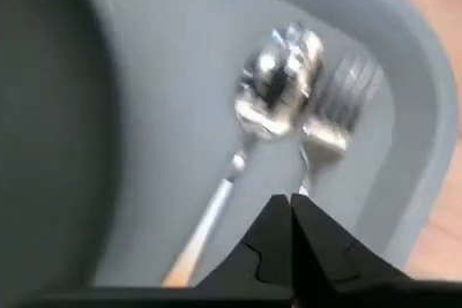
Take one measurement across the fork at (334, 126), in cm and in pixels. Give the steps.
Actual span ~ 2.1 cm
Endpoints: (309, 114), (351, 134)
Span in the image = sqrt((351 - 309)**2 + (134 - 114)**2) = 47 px
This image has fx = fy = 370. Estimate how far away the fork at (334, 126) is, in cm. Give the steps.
Distance = focal length * actual span / span in the image = 370 * 2.1 / 47 = 16.5 cm
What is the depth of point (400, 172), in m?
0.170
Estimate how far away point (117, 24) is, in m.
0.171
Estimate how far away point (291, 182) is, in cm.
16.6
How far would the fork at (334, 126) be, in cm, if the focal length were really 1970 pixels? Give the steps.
Distance = focal length * actual span / span in the image = 1970 * 2.1 / 47 = 88.0 cm
